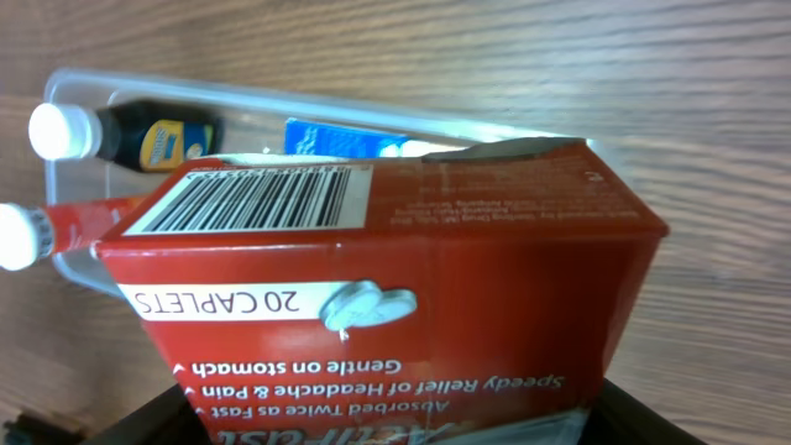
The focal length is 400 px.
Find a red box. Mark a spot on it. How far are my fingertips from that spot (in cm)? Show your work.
Where the fingertips would meet: pixel (391, 368), depth ~ 9.5 cm
Red box: pixel (496, 249), depth ~ 4.9 cm
Ahead = object depth - fingertip depth = 4.9 - 9.5 = -4.6 cm
Right of the fingertips ~ 1.3 cm
Down from the fingertips ~ -3.1 cm
Straight-line distance = sqrt(ahead**2 + right**2 + down**2) = sqrt((-4.6)**2 + 1.3**2 + (-3.1)**2) = 5.7 cm
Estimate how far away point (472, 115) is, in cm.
25.9
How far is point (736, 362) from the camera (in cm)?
23.4
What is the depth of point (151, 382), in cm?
39.6
